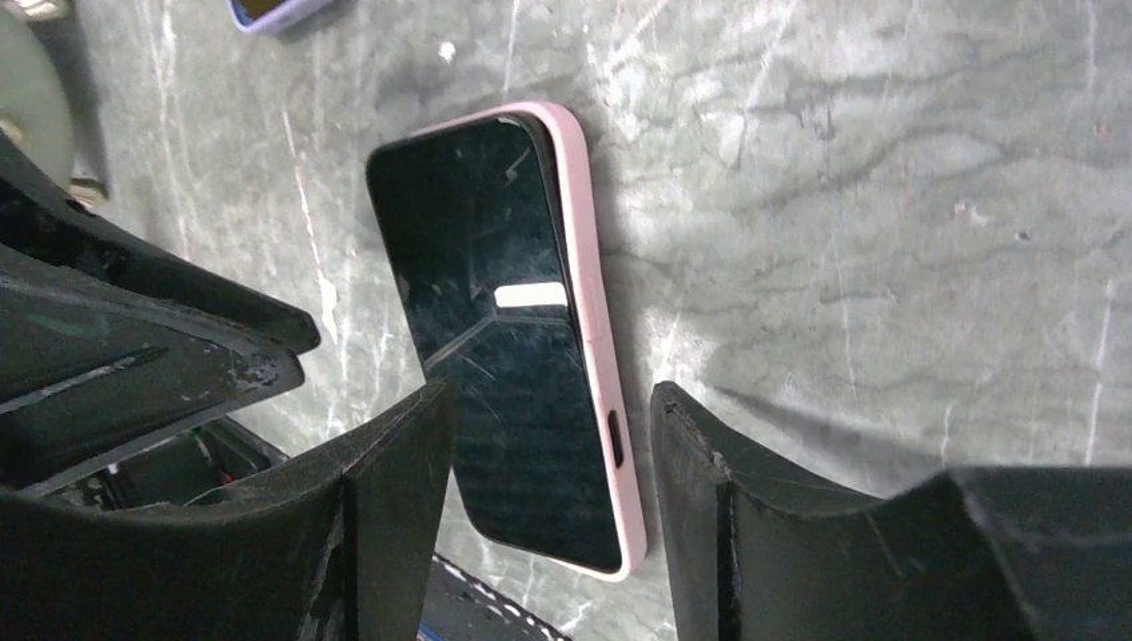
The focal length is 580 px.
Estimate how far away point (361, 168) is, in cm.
23.2
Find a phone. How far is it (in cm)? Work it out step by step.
Pixel: (494, 361)
Edge pixels: (463, 118), (598, 577)
Size in pixels = √((598 − 463)² + (577 − 118)²) = 478 px
True size ≈ 14.8 cm
Depth = focal length × true size ÷ size in pixels = 580 × 14.8 ÷ 478 = 18.0 cm
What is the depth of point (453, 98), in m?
0.187
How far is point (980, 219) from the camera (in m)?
0.107
